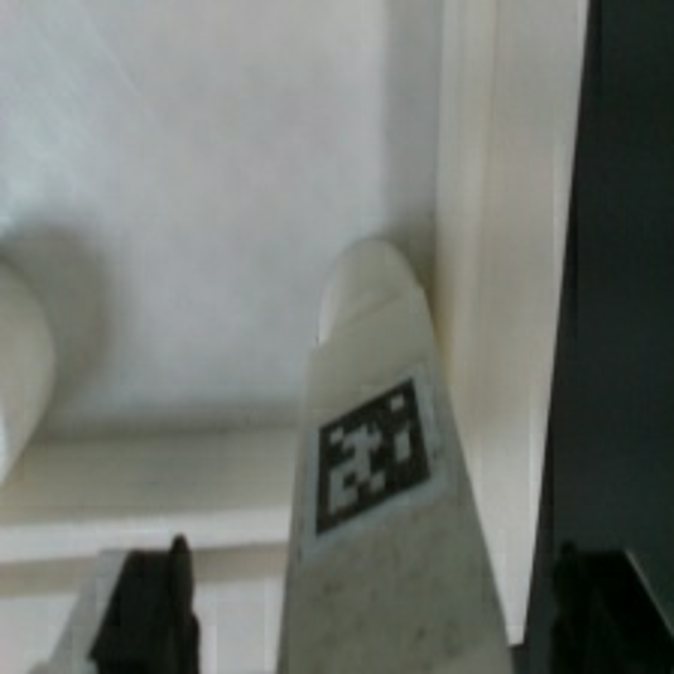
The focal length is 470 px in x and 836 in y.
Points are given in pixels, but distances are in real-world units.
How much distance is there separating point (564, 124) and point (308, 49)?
6.6 centimetres

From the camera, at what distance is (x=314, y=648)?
6.5 centimetres

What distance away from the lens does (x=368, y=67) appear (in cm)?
13.2

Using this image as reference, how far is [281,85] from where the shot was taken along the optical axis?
13.3cm

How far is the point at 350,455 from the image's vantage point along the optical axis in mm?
85

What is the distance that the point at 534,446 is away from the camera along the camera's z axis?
0.427 ft

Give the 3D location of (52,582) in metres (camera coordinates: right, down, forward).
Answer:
(-0.082, 0.040, 0.136)

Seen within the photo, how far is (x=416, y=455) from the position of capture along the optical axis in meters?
0.081

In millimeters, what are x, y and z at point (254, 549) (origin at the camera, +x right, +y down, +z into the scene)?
(-24, 33, 129)

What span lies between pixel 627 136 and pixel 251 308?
0.114 m

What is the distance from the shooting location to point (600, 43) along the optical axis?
0.437 feet

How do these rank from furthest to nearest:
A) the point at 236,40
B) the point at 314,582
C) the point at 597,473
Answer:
the point at 597,473 > the point at 236,40 > the point at 314,582

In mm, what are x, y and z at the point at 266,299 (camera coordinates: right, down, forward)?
(-23, -5, 143)

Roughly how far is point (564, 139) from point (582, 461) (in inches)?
3.11

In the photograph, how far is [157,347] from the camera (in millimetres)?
144

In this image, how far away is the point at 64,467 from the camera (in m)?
0.140

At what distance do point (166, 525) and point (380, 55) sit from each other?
0.302 ft

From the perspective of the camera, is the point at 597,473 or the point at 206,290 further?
the point at 597,473

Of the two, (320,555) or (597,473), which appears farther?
(597,473)

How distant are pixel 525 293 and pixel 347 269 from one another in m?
0.047

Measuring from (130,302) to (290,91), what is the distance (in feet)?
0.196

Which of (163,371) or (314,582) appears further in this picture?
(163,371)

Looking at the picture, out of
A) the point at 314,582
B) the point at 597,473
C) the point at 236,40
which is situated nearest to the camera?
the point at 314,582
